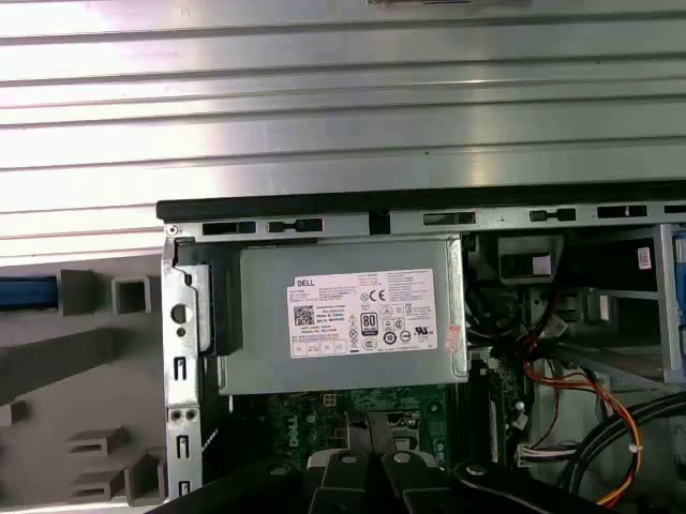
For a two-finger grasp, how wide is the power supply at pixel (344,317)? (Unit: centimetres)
7.6 centimetres
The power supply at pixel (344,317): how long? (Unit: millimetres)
116 millimetres
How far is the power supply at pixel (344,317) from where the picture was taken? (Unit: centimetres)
22.3 centimetres
